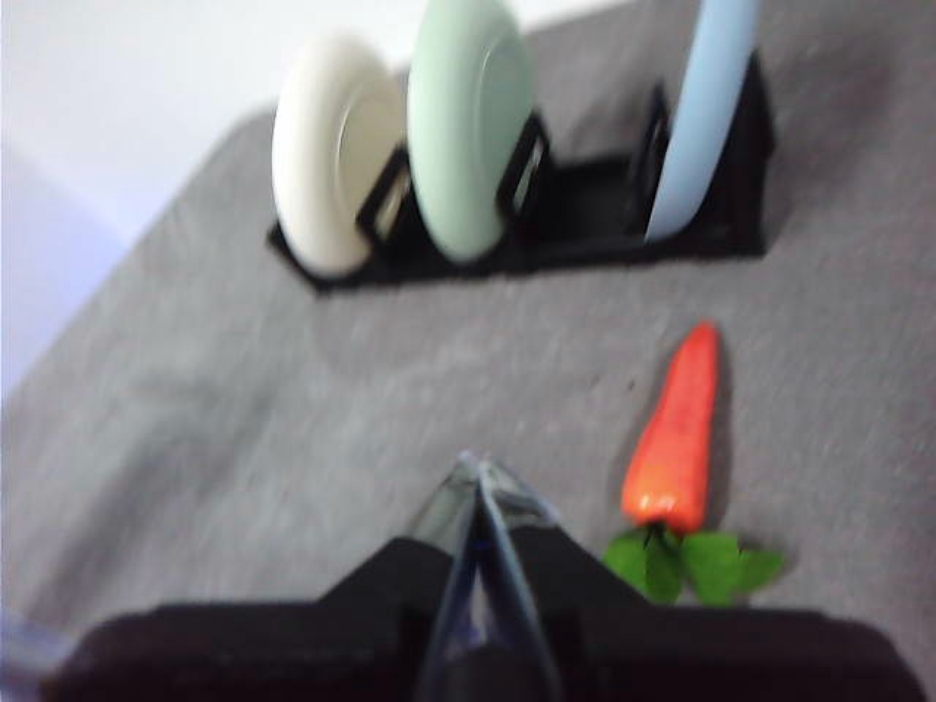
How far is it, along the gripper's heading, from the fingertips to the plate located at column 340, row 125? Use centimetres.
38.7cm
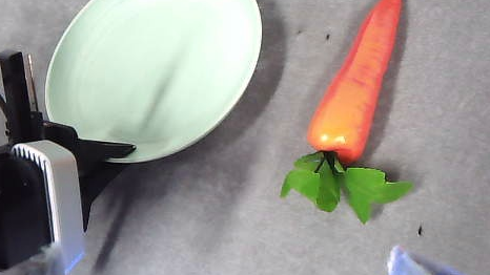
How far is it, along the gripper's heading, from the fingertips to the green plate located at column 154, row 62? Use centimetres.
32.0cm
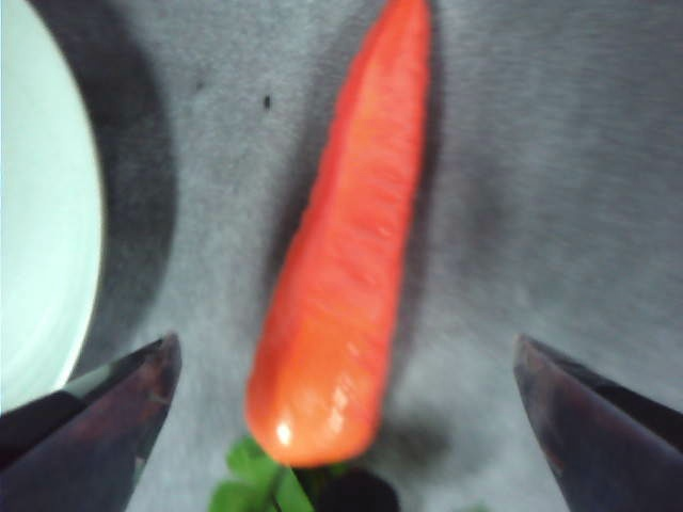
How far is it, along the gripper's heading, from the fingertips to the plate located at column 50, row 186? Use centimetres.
5.1cm
